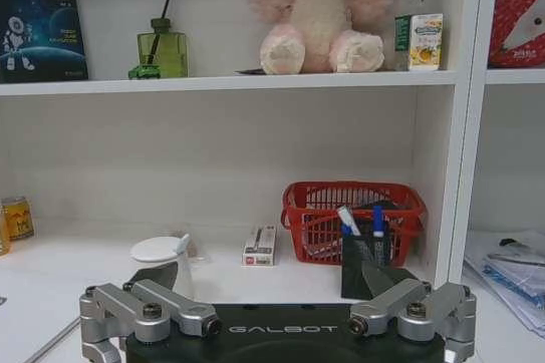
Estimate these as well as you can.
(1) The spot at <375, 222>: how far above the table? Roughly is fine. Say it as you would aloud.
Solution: Eleven centimetres
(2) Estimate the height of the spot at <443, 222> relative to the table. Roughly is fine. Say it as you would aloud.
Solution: Twelve centimetres
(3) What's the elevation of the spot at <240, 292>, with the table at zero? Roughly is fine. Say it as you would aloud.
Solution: Zero centimetres
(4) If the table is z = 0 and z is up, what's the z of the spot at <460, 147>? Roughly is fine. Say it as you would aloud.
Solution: Twenty-four centimetres
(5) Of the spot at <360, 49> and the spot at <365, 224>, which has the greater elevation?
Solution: The spot at <360, 49>
